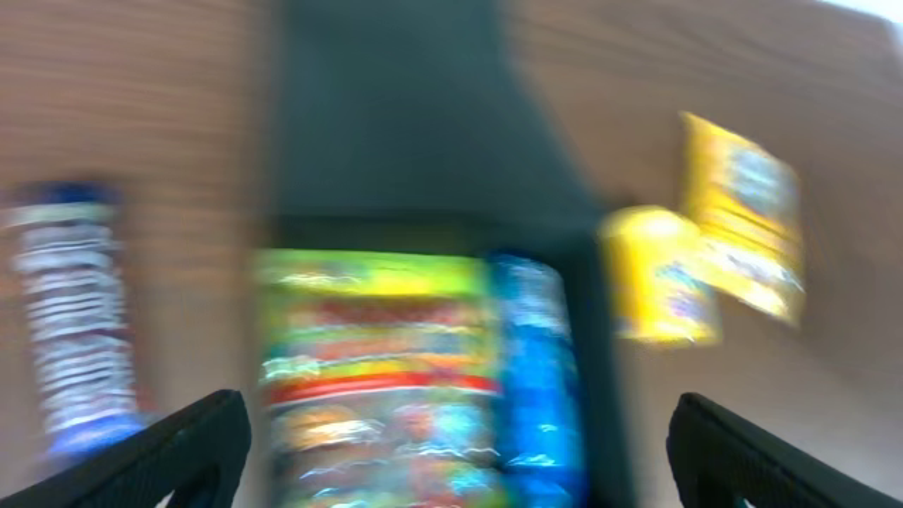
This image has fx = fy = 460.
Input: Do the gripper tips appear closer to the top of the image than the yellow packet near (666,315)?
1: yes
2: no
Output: 2: no
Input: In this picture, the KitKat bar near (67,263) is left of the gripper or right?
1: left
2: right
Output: 1: left
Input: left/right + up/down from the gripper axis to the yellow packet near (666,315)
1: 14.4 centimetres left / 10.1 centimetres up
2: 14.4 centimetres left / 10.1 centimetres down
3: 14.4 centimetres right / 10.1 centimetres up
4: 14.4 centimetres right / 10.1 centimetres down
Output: 4: 14.4 centimetres right / 10.1 centimetres down
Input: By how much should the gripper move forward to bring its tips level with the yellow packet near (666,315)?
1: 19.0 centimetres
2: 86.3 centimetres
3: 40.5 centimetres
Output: 1: 19.0 centimetres
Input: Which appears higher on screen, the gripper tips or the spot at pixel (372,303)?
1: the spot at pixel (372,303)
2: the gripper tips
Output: 1: the spot at pixel (372,303)
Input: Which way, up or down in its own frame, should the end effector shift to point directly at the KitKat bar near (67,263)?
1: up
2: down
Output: 2: down
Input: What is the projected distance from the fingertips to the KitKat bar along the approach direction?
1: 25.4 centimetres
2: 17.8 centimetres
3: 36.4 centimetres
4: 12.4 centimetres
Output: 4: 12.4 centimetres
